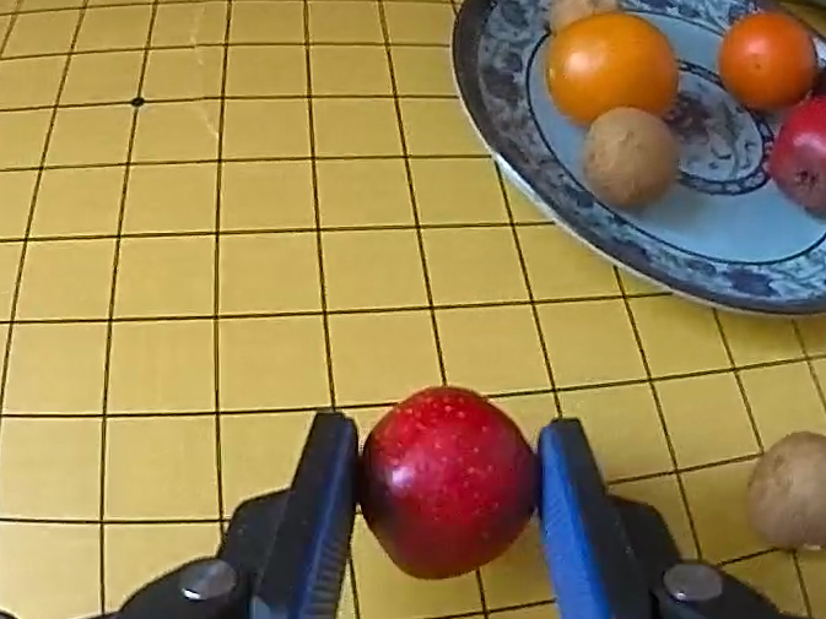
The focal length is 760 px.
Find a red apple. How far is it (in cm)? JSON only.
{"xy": [448, 481], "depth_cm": 10.8}
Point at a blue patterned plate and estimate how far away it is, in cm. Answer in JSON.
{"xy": [730, 266], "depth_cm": 18.3}
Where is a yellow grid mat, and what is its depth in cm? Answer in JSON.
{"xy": [178, 193], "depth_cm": 17.6}
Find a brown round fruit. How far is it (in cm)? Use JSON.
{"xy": [810, 489], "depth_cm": 13.2}
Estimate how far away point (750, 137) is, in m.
0.22
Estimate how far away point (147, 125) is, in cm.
18.7
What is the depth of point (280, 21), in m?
0.22
